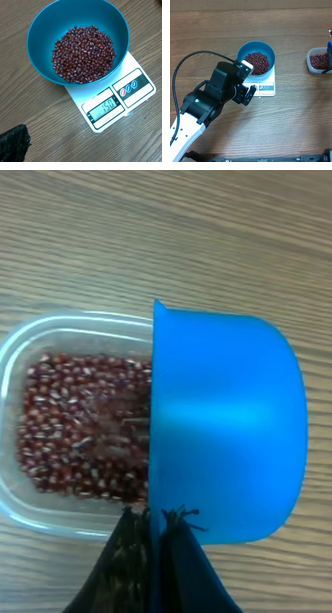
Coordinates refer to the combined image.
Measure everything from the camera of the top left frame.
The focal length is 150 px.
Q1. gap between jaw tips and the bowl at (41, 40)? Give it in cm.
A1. Estimated at 23.5 centimetres.

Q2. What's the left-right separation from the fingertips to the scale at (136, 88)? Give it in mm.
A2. Around 73 millimetres right.

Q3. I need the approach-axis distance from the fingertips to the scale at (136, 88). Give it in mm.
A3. 189 millimetres ahead.

